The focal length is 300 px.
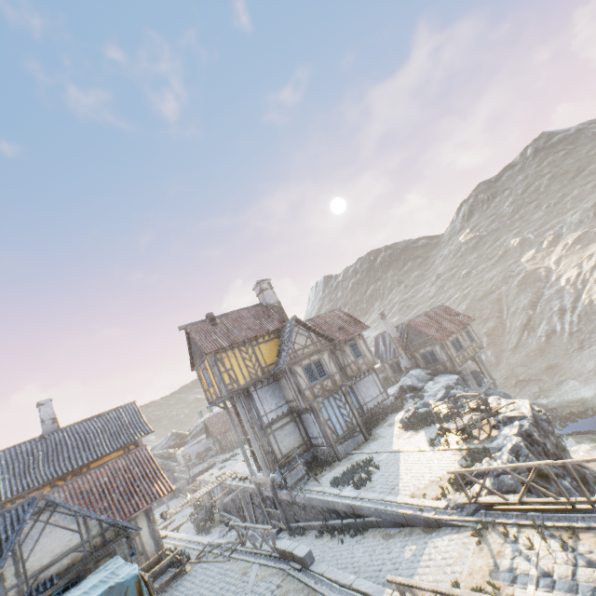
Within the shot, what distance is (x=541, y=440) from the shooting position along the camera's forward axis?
12.1 m

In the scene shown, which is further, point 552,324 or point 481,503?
point 552,324

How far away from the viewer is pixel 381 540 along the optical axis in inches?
445

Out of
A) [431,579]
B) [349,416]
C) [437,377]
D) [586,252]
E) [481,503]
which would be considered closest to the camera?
[431,579]

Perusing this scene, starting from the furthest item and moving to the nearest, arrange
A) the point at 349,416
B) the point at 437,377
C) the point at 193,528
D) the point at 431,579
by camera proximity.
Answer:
the point at 193,528
the point at 437,377
the point at 349,416
the point at 431,579

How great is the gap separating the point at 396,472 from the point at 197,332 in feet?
50.4

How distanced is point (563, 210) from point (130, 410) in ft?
320

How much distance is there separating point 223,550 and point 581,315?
169 ft

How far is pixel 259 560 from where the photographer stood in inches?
493

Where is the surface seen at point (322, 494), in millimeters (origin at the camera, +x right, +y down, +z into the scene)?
(1298, 10309, 15672)

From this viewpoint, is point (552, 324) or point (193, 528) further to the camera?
point (552, 324)

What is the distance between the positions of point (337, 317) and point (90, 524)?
21060 millimetres

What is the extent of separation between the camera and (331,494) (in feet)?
49.6

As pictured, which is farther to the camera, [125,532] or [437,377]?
[437,377]

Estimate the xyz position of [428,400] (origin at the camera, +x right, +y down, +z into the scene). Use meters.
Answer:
(9.41, 7.40, 21.44)

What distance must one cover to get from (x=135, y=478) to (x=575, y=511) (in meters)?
20.1

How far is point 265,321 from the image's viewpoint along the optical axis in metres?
24.0

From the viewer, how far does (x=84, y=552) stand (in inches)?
437

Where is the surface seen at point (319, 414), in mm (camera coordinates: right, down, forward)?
(1468, 7838, 19984)

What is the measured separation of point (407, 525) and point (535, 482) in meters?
4.75

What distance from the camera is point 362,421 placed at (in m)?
23.2

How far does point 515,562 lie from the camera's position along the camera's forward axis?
703 centimetres

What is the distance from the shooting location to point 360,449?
64.6 feet
